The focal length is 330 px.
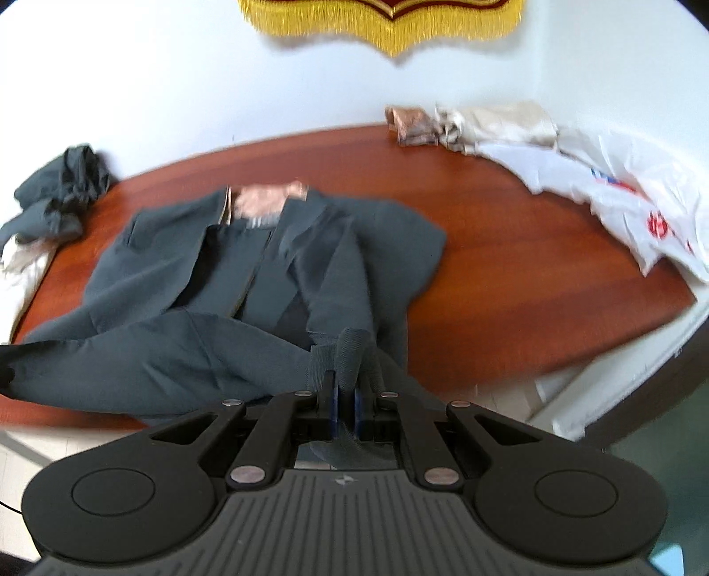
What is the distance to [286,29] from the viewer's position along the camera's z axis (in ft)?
1.70

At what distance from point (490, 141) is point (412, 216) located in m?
0.34

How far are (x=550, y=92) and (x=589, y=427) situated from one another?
1014 millimetres

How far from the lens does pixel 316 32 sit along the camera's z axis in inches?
21.39

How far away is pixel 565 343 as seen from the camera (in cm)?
32.2

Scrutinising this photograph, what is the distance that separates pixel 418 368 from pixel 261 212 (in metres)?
0.32

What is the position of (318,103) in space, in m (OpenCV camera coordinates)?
(-0.057, -0.469, 0.694)

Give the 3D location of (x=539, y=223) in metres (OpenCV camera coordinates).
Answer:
(0.326, -0.124, 0.466)

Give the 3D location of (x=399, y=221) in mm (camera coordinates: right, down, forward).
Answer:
(71, -95, 399)

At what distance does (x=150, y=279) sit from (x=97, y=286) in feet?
0.37

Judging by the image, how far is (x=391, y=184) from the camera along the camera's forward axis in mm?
554

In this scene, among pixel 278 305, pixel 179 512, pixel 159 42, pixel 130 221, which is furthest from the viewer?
pixel 159 42

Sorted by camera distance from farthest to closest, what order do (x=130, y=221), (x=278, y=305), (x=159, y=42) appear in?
1. (x=159, y=42)
2. (x=130, y=221)
3. (x=278, y=305)

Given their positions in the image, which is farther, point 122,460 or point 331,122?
point 331,122

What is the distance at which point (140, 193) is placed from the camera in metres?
0.65

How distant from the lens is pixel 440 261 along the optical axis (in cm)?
42.0

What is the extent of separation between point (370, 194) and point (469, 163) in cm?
24.6

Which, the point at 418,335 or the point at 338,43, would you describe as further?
the point at 338,43

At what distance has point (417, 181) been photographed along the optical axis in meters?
0.56

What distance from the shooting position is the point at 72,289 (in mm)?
450

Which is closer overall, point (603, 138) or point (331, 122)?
point (603, 138)

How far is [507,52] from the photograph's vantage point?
604 millimetres

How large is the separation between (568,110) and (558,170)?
358 mm
